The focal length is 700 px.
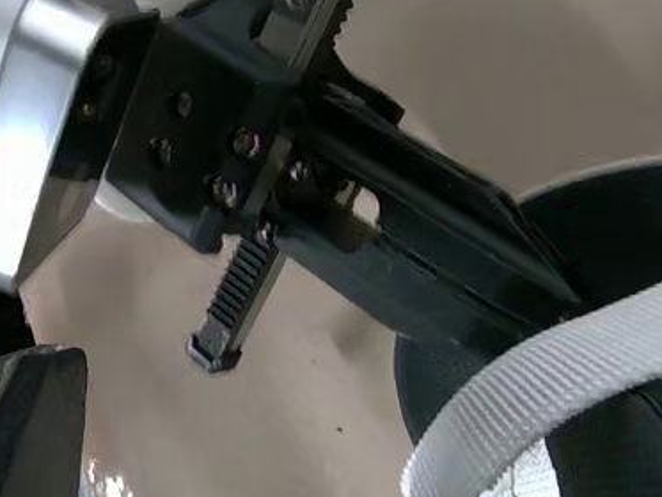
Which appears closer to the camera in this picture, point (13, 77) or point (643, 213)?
point (13, 77)

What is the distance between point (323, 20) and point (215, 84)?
22 mm

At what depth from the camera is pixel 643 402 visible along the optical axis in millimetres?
78

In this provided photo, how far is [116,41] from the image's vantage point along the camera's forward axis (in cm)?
9.3

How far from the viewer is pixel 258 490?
0.211m

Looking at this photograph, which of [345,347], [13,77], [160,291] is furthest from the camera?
[160,291]

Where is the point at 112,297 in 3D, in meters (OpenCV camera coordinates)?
(-0.090, 0.020, 0.279)

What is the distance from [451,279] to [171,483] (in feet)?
0.518

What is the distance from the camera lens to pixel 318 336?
209 millimetres

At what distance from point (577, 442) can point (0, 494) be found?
70 millimetres

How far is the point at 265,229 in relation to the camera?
13.3cm

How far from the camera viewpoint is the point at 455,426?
3.63 inches

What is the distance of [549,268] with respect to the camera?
11.8 cm

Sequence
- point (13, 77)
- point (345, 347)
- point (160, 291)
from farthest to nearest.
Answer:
point (160, 291)
point (345, 347)
point (13, 77)

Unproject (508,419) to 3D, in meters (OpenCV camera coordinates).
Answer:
(0.021, 0.021, 0.087)

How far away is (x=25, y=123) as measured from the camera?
8.3 cm

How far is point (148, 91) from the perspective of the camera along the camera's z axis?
0.120 metres

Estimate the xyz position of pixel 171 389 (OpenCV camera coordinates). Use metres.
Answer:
(-0.058, 0.051, 0.246)

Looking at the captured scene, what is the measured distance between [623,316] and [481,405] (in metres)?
0.021

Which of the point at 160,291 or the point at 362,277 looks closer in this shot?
the point at 362,277

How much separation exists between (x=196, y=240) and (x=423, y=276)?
0.134 ft

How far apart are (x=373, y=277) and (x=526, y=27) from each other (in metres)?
0.097

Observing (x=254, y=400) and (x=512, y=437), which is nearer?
(x=512, y=437)
